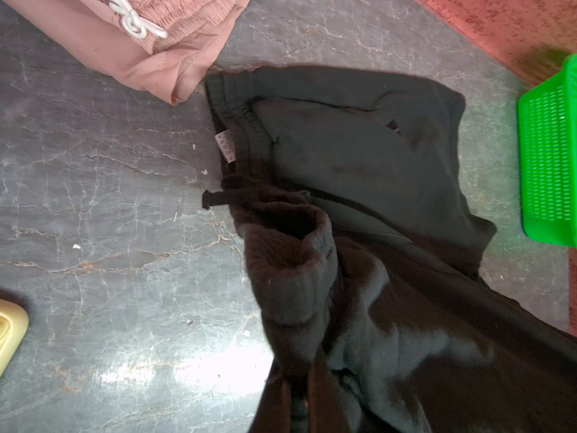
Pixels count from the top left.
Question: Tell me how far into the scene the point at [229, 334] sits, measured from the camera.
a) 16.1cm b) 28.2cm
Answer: b)

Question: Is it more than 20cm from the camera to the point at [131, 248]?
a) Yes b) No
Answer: a)

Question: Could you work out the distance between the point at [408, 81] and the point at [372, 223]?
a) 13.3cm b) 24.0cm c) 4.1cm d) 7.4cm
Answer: b)

